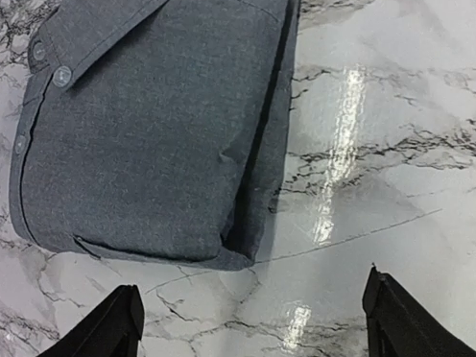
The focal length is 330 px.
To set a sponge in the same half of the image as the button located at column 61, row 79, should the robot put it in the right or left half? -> Left.
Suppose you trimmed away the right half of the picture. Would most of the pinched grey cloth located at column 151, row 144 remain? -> Yes.
